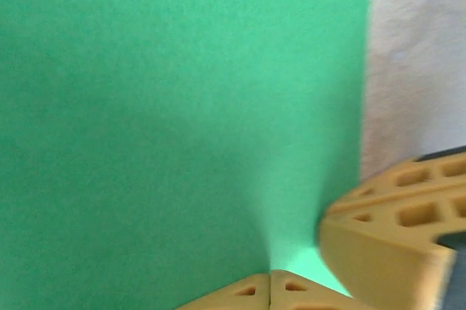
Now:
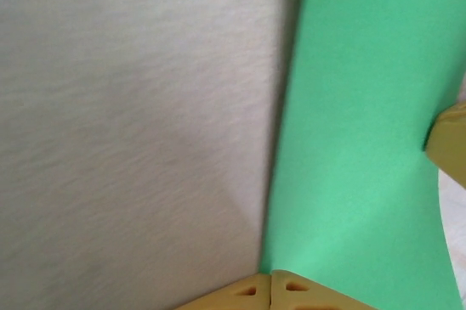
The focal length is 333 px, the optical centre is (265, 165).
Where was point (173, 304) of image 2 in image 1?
moved
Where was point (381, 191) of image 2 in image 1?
out of view
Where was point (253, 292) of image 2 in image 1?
on the gripper
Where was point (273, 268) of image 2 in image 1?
moved
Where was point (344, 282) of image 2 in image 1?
out of view
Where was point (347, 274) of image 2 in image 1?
out of view
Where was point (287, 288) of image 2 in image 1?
on the gripper
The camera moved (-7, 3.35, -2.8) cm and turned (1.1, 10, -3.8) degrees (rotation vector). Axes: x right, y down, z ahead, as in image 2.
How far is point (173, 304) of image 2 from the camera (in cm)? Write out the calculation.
In image 1: it moved, so can't triangulate
Depth ≈ 7.3 cm
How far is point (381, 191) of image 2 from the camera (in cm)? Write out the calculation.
In image 1: out of view, so can't triangulate
Depth ≈ 11.8 cm
